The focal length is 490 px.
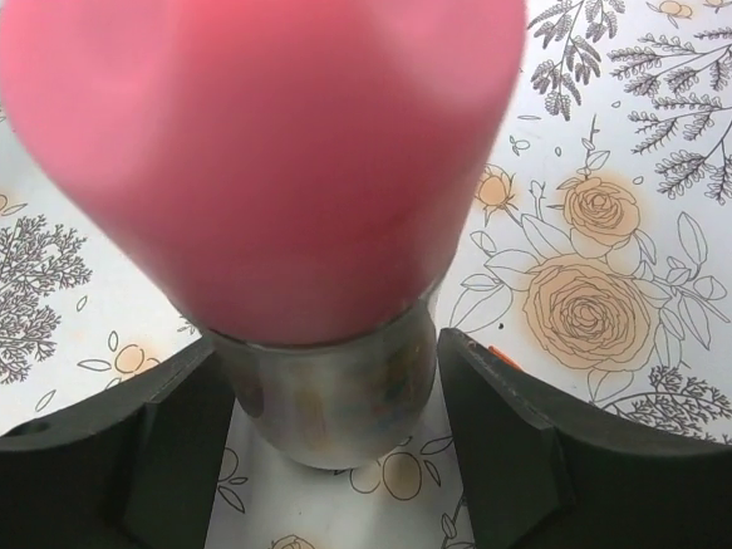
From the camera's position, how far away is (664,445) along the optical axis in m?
0.07

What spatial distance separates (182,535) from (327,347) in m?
0.06

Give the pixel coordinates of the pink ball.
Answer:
[266,147]

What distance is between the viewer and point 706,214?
0.578 feet

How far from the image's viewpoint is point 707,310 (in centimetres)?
16.0

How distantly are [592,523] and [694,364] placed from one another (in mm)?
115

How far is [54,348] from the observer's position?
15.4cm

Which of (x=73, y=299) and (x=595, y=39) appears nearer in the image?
(x=73, y=299)

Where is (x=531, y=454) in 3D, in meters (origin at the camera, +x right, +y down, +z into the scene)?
(0.027, 0.029, 0.080)

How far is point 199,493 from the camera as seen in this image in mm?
109

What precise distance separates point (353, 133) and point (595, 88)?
192 millimetres

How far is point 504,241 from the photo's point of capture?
0.563 feet

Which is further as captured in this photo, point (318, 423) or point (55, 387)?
point (55, 387)

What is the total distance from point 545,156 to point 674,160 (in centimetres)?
4.7

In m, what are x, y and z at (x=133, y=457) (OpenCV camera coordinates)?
(-0.037, 0.029, 0.075)

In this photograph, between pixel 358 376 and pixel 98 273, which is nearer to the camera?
pixel 358 376

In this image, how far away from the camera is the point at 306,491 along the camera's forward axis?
0.14 meters

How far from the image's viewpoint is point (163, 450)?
8.7 cm
